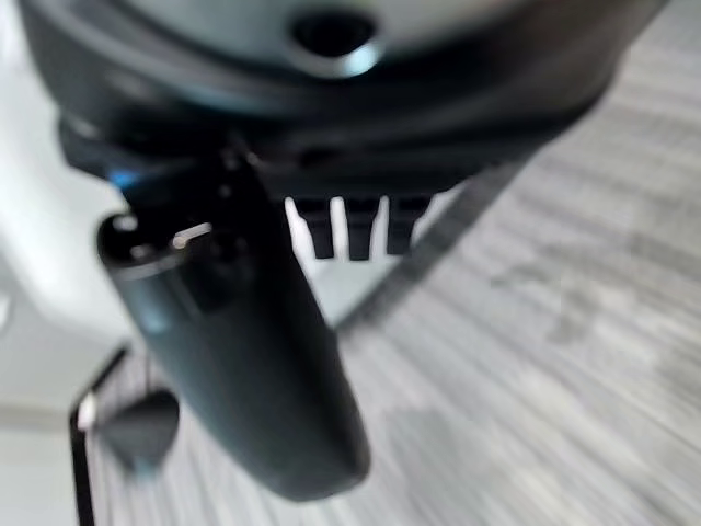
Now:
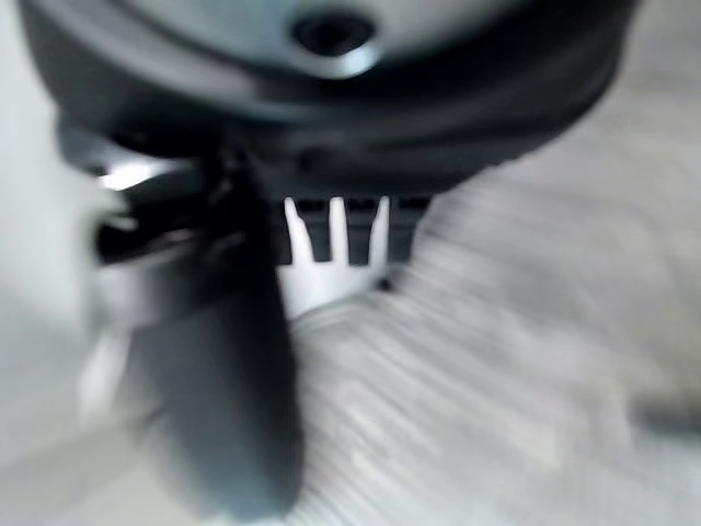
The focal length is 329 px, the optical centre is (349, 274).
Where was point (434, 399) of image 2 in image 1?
hidden
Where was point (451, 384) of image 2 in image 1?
hidden
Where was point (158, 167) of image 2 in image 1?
moved
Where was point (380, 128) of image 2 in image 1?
on the gripper
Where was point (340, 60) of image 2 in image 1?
moved
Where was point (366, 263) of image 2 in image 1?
on the gripper
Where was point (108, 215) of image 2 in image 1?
on the gripper
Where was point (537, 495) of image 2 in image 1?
out of view
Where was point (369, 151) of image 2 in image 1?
on the gripper
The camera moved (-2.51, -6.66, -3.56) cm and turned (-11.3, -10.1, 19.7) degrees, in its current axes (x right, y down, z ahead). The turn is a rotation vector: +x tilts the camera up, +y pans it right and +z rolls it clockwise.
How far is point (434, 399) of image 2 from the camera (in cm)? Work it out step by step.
In image 1: hidden, so can't triangulate
Depth by eye ≈ 73.4 cm
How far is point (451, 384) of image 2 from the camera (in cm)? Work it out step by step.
In image 1: hidden, so can't triangulate
Depth by eye ≈ 70.0 cm
